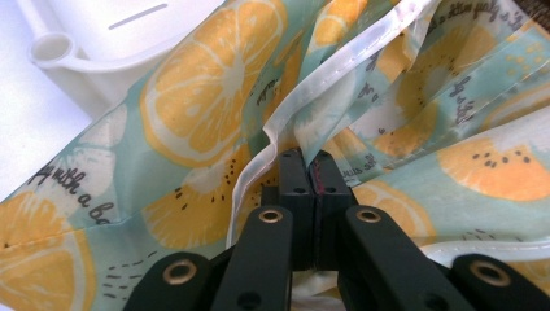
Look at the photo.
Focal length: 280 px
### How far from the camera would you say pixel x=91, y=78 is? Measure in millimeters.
104 mm

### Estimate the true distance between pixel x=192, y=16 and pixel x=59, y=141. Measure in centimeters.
9.8 cm

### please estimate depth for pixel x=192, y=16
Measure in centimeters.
16.5 cm

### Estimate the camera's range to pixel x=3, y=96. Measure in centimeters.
13.7 cm

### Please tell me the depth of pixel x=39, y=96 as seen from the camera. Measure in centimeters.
13.8 cm

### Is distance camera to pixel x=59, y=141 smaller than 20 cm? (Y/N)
Y

